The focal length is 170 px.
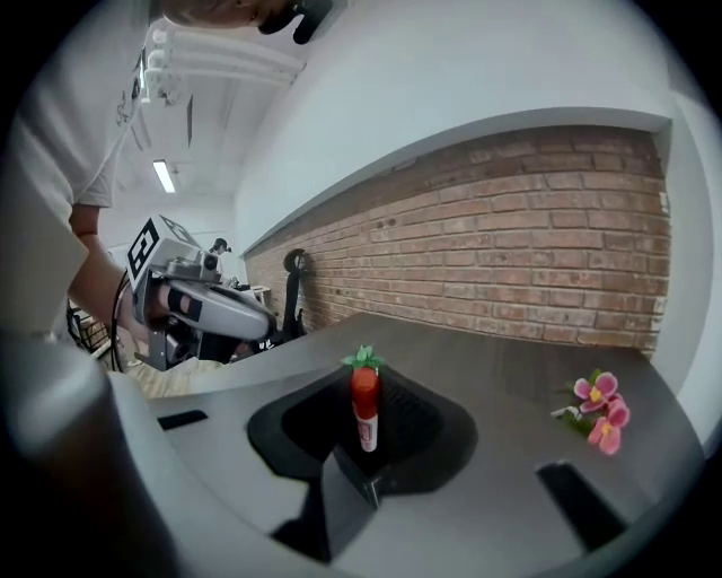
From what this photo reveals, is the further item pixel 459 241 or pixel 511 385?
pixel 459 241

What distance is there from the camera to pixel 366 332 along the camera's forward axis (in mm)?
680

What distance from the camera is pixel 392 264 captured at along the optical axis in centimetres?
76.3

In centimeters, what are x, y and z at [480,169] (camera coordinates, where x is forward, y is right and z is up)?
(43.6, 38.1, 37.9)

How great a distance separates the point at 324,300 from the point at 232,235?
160.60 inches

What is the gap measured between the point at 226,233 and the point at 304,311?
382.1 centimetres

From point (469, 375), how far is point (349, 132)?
3.306 ft

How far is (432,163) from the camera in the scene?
541 mm

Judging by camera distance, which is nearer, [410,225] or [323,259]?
[410,225]

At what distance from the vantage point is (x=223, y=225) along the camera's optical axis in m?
3.43

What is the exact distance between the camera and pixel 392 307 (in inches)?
31.62

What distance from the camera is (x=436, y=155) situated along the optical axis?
0.52 meters

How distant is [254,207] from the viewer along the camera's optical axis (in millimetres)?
1920

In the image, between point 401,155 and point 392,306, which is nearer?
point 401,155

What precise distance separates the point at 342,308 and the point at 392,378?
1015 millimetres

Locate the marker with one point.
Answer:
(363, 410)

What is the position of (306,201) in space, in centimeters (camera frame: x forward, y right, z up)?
(94.8, -35.4, 50.6)

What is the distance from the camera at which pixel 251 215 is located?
2103mm
